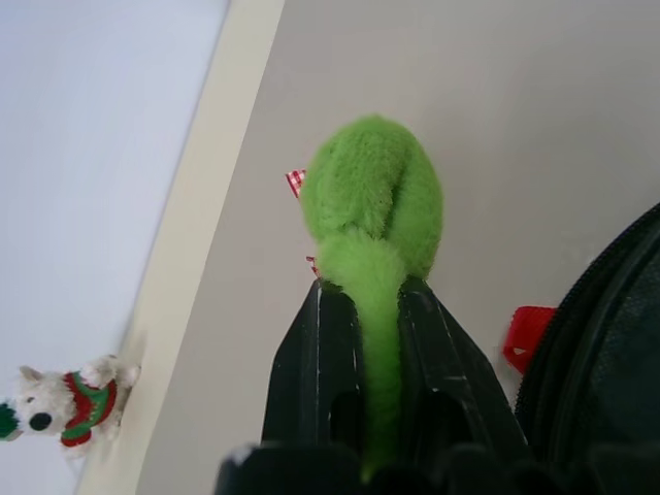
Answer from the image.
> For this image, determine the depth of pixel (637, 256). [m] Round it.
0.10
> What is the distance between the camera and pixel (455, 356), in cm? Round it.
7
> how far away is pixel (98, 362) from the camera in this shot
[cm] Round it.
38
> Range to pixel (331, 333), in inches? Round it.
3
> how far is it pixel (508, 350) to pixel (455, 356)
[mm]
76
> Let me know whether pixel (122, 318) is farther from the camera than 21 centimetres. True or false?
True.
